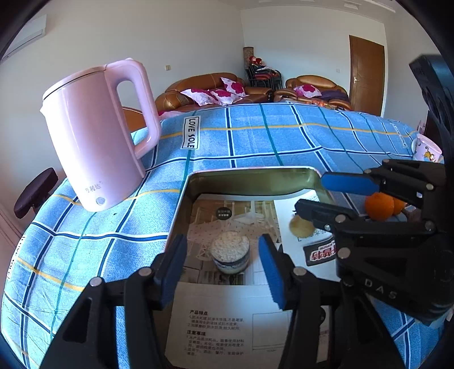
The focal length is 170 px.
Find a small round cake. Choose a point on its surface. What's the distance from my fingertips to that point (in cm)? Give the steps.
Where the fingertips would meet: at (221, 239), depth ≈ 13.1 cm
Small round cake: at (229, 249), depth ≈ 13.5 cm
Forward = object depth − fingertip depth = 13.5 − 13.1 = 0.4 cm
Right of the fingertips ≈ 0.6 cm
Down from the fingertips ≈ 0.9 cm
Total distance = √(forward² + right² + down²) = √(0.4² + 0.6² + 0.9²) = 1.2 cm
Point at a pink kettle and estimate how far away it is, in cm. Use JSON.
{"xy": [98, 154], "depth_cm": 19.9}
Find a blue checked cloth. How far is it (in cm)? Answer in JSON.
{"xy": [122, 238], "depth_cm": 18.1}
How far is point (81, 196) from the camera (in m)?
0.217
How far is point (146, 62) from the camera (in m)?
1.707
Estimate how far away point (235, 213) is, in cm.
20.2
